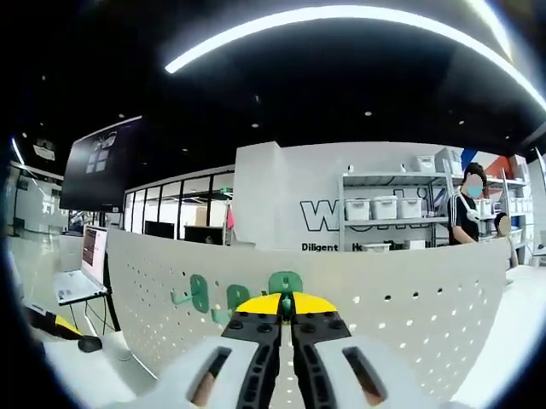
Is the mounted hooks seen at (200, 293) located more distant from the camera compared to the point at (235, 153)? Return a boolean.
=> false
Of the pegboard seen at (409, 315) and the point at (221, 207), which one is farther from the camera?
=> the point at (221, 207)
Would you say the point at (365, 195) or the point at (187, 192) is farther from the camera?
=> the point at (187, 192)
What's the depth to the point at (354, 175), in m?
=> 2.02 meters
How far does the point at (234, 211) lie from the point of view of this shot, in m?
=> 2.80 meters
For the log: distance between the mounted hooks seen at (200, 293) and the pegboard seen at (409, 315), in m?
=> 0.21 meters
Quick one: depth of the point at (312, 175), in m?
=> 2.71 meters
